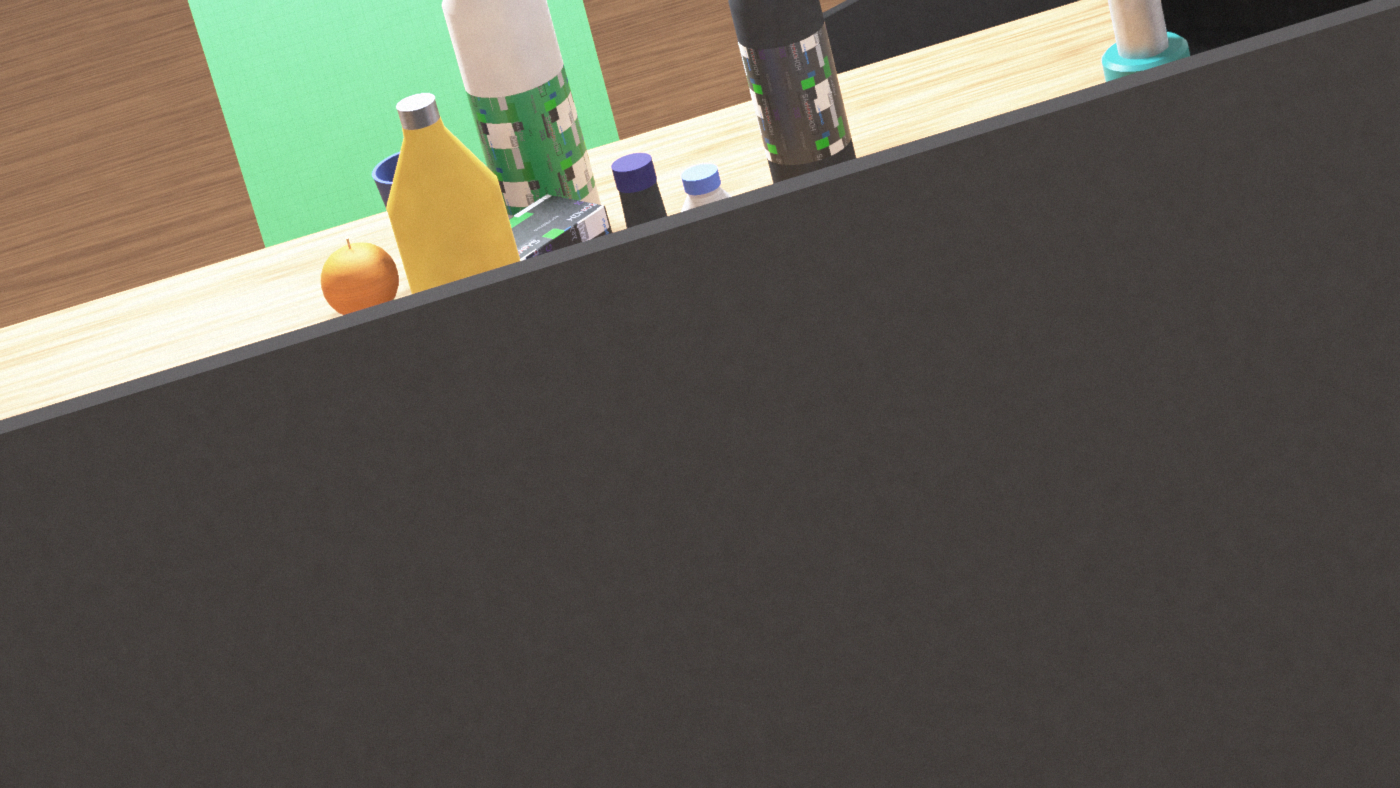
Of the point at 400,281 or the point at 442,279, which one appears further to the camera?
the point at 400,281

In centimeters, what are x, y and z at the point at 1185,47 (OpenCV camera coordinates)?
(42.4, -30.2, 340.6)

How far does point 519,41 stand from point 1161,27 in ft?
1.840

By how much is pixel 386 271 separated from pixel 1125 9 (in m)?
0.678

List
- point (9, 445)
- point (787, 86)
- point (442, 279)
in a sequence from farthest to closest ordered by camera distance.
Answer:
1. point (787, 86)
2. point (442, 279)
3. point (9, 445)

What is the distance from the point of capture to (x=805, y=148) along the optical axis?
334.9 centimetres

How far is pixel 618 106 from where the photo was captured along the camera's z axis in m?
6.106

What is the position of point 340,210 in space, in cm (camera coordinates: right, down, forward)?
(-40.0, -20.4, 434.3)

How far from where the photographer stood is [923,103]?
351.1 centimetres

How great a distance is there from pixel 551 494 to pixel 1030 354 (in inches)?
12.43

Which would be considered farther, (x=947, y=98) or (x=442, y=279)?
(x=947, y=98)

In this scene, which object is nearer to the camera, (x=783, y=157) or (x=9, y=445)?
(x=9, y=445)

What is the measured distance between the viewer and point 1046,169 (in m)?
2.417

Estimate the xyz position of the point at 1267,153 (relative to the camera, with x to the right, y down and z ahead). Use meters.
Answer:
(0.356, -0.151, 2.445)

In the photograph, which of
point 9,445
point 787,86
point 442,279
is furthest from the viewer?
point 787,86

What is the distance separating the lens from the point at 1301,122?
2441 mm

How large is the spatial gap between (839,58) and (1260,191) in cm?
190.6

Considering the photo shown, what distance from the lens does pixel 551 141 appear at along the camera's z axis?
11.035ft

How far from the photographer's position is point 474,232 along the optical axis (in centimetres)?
295.5

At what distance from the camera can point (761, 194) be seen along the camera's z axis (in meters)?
2.394

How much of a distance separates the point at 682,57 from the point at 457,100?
193.2 centimetres

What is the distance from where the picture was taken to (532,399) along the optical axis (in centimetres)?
240.8
